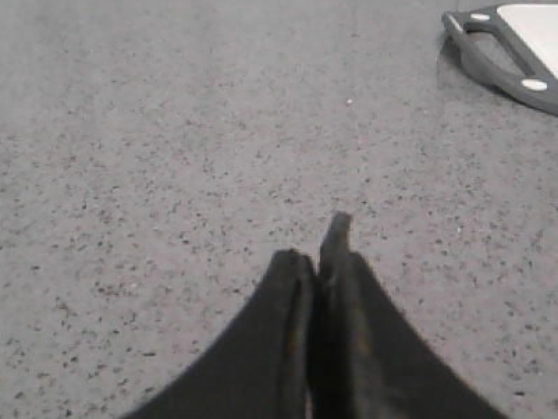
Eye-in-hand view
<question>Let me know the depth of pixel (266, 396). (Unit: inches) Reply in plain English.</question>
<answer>The camera is separated from pixel (266, 396) by 2.9 in.</answer>
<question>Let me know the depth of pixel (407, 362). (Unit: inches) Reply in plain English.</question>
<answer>The camera is separated from pixel (407, 362) by 3.3 in.</answer>
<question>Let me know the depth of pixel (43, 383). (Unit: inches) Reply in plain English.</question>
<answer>The camera is separated from pixel (43, 383) by 8.3 in.</answer>
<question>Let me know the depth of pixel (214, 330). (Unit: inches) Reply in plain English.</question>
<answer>The camera is separated from pixel (214, 330) by 9.0 in.</answer>
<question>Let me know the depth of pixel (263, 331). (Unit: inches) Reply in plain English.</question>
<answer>The camera is separated from pixel (263, 331) by 3.6 in.</answer>
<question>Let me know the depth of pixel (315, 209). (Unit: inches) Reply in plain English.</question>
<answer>The camera is separated from pixel (315, 209) by 11.5 in.</answer>
